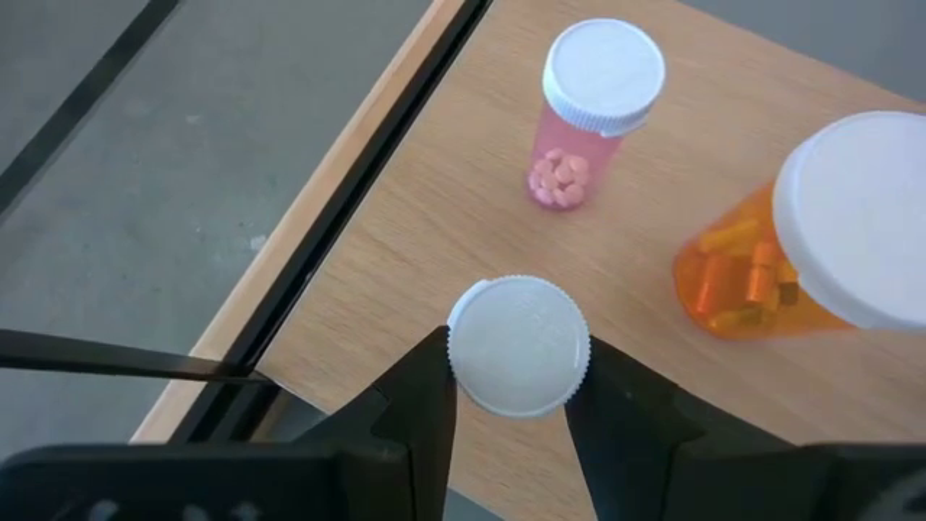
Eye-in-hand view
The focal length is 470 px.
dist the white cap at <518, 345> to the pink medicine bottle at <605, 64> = 6.5 cm
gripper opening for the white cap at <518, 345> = 2.6 cm
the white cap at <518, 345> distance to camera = 8.6 cm
